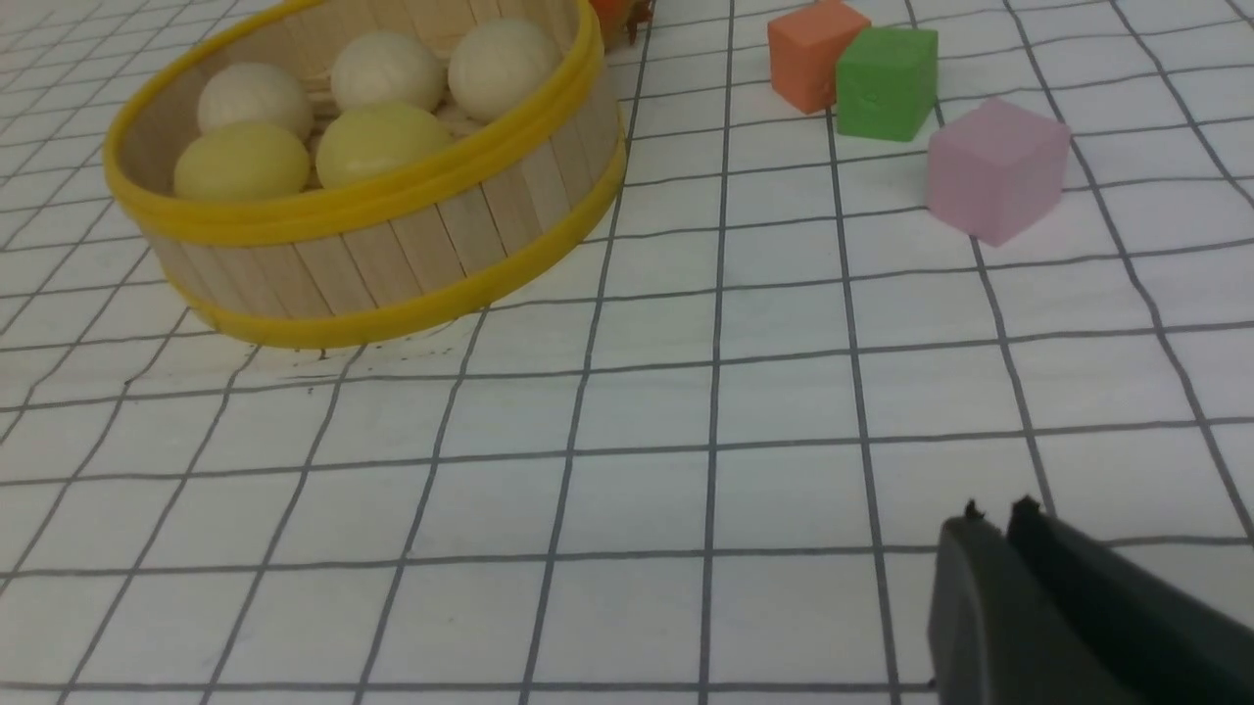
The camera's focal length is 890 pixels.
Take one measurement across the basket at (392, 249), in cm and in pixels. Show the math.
Real size ~ 21.4 cm
Edge pixels: (104, 174), (623, 174)
Apparent size = 623 - 104 = 519 px
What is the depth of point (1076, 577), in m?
0.09
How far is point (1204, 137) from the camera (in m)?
0.35
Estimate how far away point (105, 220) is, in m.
0.47
